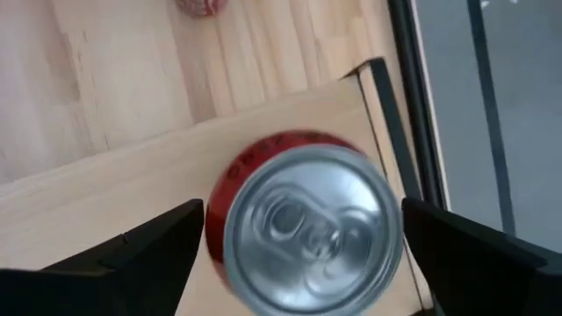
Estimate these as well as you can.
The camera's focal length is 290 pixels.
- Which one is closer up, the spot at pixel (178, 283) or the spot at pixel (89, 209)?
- the spot at pixel (178, 283)
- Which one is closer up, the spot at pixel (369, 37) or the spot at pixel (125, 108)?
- the spot at pixel (125, 108)
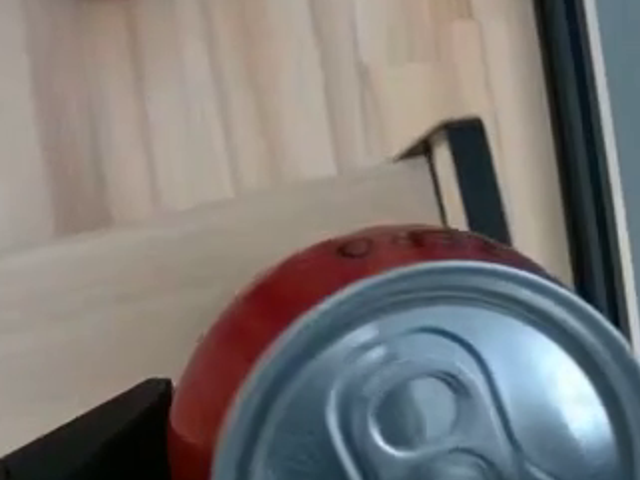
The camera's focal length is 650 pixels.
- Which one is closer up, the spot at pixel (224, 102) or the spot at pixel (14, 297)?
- the spot at pixel (14, 297)
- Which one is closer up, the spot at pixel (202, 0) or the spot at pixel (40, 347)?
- the spot at pixel (40, 347)
